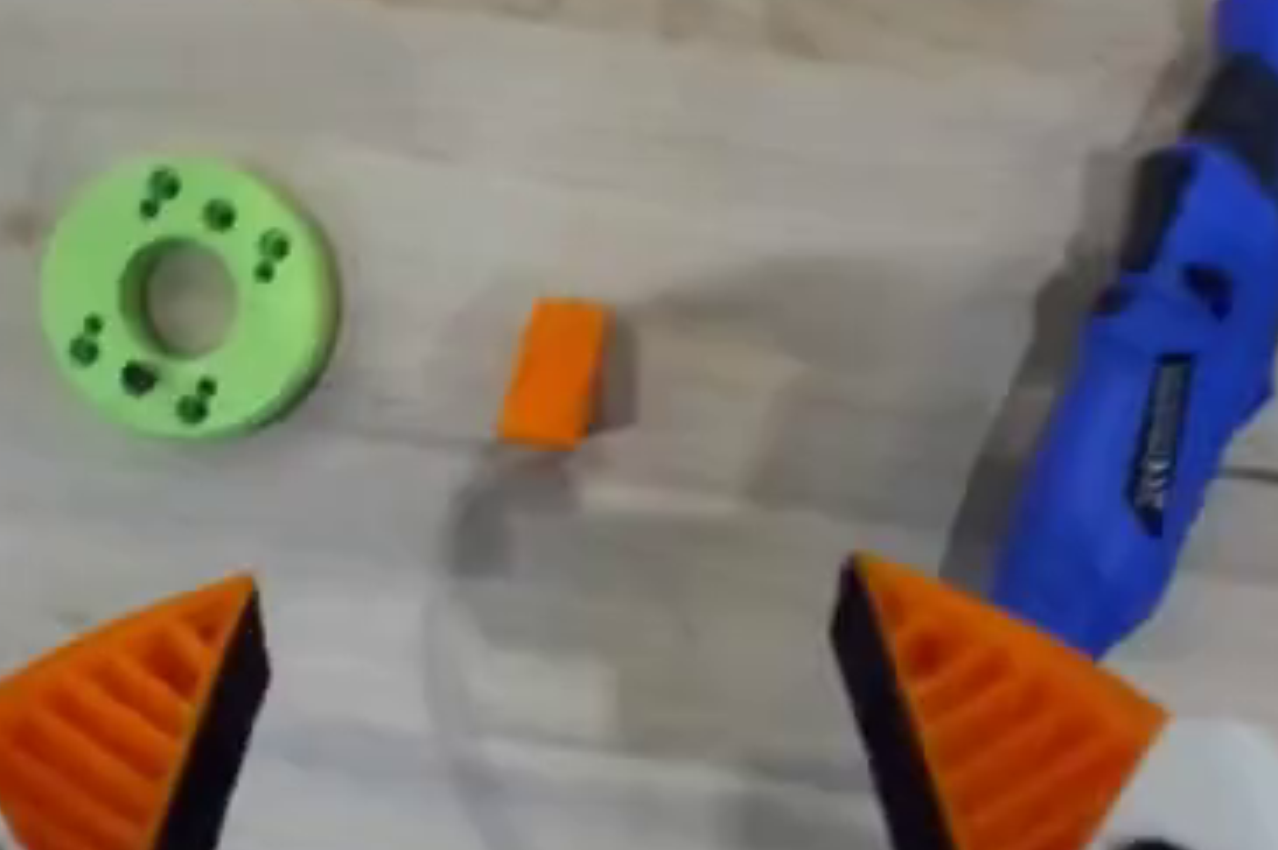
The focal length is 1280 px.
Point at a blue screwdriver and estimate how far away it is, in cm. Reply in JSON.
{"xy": [1188, 306], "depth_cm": 34.9}
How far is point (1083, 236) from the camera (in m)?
0.387
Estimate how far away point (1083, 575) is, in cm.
35.6
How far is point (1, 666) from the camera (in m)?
0.432
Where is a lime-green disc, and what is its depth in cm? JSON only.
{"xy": [190, 292], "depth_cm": 41.0}
